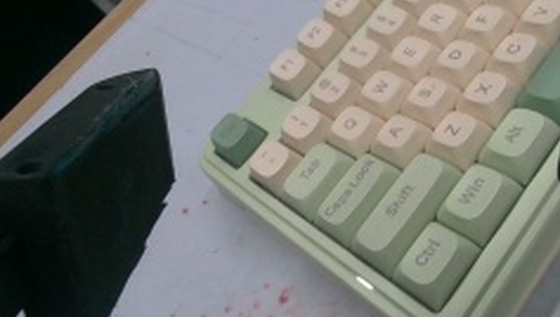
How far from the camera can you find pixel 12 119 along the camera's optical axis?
1.549 ft

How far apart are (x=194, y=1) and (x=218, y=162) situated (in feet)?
0.703

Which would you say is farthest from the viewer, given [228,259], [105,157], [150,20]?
[150,20]

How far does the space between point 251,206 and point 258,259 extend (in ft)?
0.098

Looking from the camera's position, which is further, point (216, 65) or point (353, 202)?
point (216, 65)

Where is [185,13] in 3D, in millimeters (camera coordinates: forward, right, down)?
(394, -70, -110)

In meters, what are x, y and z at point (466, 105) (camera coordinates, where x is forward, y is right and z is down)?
(0.170, 0.064, -0.018)

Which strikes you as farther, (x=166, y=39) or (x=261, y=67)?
(x=166, y=39)

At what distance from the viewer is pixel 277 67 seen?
22.3 centimetres

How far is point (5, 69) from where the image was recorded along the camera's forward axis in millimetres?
1670

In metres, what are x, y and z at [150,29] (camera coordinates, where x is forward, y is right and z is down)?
(0.408, -0.100, -0.100)

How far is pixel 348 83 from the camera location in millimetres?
200

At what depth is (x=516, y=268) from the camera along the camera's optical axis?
141mm

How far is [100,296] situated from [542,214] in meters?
0.122

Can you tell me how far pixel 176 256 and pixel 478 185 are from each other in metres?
0.151

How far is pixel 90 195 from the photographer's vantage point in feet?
0.258

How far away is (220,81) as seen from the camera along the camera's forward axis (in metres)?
0.314

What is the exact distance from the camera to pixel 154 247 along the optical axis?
26.1 centimetres

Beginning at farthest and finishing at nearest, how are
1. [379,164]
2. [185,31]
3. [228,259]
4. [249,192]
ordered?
[185,31], [228,259], [249,192], [379,164]

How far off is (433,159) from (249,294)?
0.318ft

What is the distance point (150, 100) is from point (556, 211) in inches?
4.66

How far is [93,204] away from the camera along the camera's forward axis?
7.9 centimetres

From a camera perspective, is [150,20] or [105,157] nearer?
[105,157]
